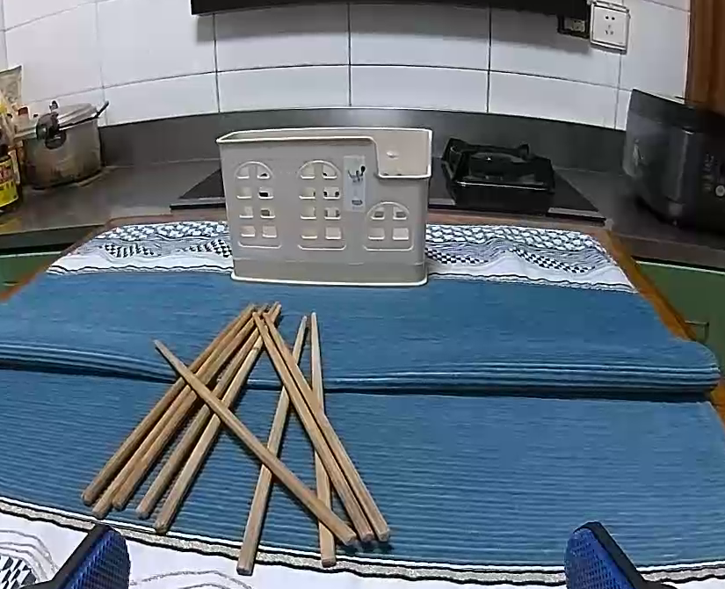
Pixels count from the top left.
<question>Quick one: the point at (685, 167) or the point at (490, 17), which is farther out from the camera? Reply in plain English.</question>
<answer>That's the point at (490, 17).</answer>
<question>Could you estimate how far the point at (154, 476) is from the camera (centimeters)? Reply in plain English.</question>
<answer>Close to 29.3 cm.</answer>
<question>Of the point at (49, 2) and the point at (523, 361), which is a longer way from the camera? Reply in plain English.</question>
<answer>It would be the point at (49, 2).</answer>
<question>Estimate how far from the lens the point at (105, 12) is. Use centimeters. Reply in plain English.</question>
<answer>Around 117.5 cm.</answer>
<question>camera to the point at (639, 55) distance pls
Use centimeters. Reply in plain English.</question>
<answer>The camera is 113.2 cm from the point at (639, 55).</answer>
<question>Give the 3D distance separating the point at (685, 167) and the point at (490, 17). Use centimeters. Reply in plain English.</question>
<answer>Somewhere around 59.6 cm.</answer>
